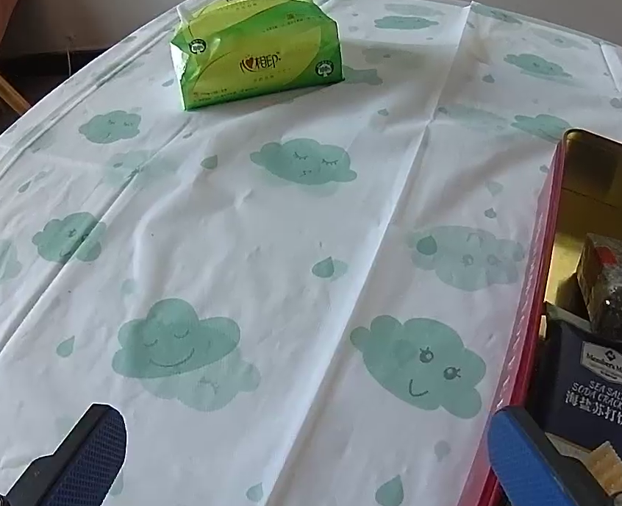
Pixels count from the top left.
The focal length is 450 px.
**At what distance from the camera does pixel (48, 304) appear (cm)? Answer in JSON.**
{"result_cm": 23.8}

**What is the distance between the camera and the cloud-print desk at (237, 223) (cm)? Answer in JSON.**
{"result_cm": 26.5}

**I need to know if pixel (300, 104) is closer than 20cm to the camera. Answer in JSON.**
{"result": false}

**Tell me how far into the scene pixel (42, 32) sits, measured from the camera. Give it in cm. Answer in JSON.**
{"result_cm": 174.0}

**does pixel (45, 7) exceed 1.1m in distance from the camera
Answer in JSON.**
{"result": true}

